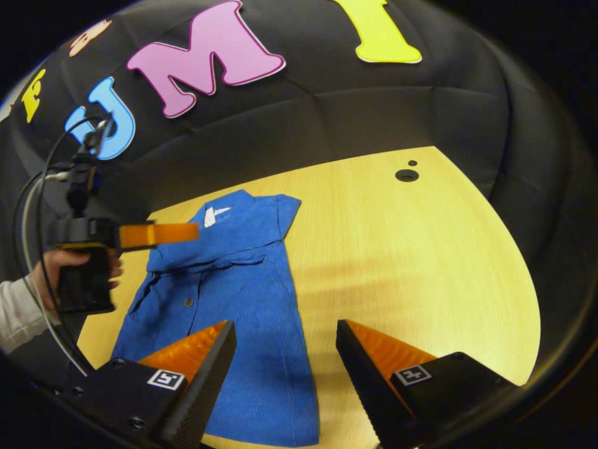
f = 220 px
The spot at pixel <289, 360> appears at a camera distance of 219 mm.
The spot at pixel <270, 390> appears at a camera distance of 189 mm.
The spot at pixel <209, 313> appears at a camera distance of 310 mm.
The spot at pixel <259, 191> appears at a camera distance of 592 mm.
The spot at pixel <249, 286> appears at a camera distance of 332 mm.
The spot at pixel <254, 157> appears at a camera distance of 581 mm.
